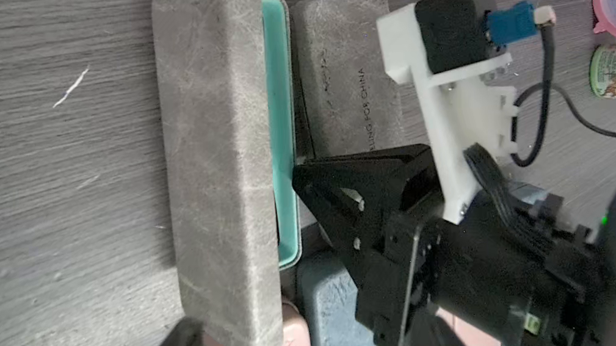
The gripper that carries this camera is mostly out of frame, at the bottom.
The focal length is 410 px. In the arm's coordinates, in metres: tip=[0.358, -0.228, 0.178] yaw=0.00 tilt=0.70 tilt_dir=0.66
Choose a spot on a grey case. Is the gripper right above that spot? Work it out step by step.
Grey case: pixel (209, 24)
Going straight down, the gripper lands at: (143, 196)
Error right in the image ≈ 0.012 m
Error up in the image ≈ 0.081 m
Image right, in the arm's axes = (cos(yaw), sin(yaw)) = (cos(0.00), sin(0.00)) = (1.000, 0.000)
Image up, in the arm's axes = (-sin(yaw), cos(yaw)) = (0.000, 1.000)
Move = error right · image right + error up · image up = 0.012 · (1.000, 0.000) + 0.081 · (0.000, 1.000) = (0.012, 0.081) m
Goal = tip + move = (0.358, -0.228) + (0.012, 0.081) = (0.370, -0.147) m
Distance to move = √(0.012² + 0.081²) = 0.082 m
Lined up (within 0.02 m)? 0.082 ≥ 0.02, so no
